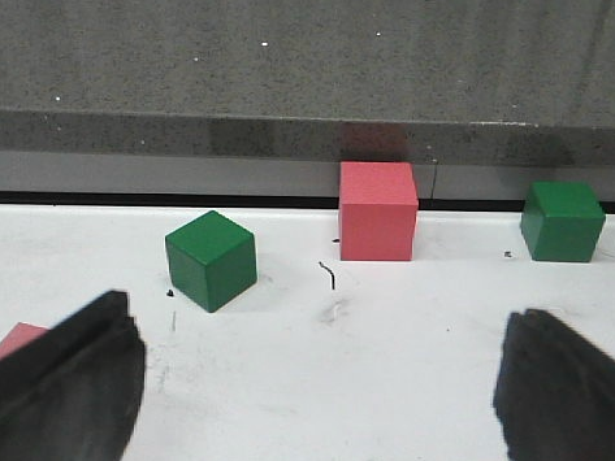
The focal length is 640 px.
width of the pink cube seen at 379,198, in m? 0.060
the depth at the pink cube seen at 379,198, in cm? 50.0
